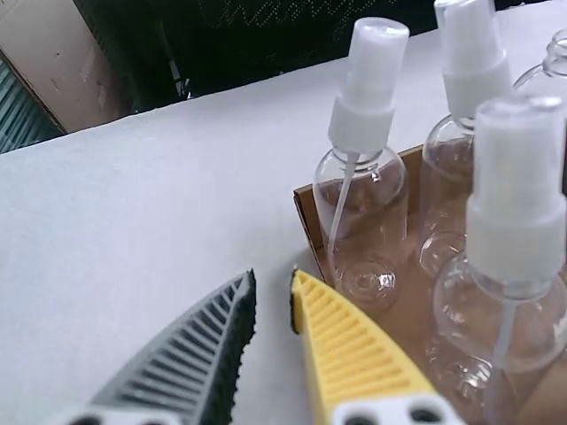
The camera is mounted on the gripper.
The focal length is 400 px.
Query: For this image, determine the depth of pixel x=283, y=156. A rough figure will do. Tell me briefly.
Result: Looks like 324 mm.
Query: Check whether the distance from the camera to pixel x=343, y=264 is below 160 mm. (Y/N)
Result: N
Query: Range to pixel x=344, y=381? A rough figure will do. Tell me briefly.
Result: The depth is 83 mm.
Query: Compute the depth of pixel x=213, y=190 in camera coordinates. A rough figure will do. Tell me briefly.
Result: Roughly 314 mm.
